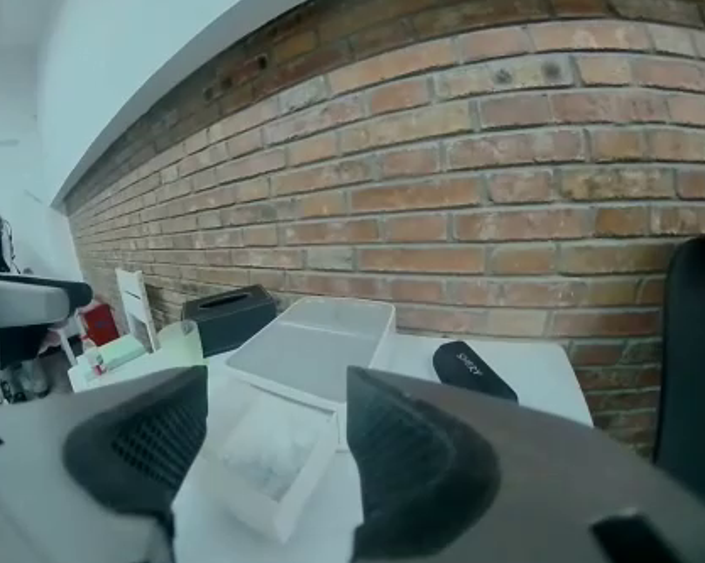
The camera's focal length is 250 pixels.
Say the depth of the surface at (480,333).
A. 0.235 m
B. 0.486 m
B.
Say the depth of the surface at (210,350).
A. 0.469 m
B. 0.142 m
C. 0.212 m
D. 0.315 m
A.
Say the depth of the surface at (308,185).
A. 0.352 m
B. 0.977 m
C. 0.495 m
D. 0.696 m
C.
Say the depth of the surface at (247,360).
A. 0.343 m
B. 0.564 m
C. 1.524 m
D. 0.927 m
A.
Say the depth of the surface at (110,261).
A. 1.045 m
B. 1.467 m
A.
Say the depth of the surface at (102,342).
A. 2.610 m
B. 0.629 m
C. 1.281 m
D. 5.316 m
C.
